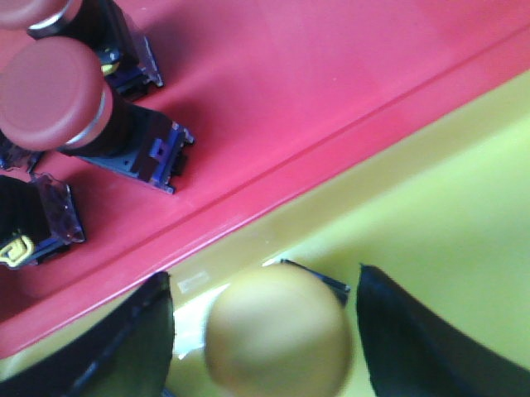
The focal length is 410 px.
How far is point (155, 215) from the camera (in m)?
0.197
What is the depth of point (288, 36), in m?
0.207
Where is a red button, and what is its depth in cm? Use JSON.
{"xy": [54, 94], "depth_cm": 12.9}
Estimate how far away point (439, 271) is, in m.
0.170
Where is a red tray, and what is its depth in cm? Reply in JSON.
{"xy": [314, 91], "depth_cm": 19.6}
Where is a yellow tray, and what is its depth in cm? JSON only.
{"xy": [447, 206], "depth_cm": 17.4}
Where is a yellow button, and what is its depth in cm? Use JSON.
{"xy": [277, 330], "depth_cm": 10.2}
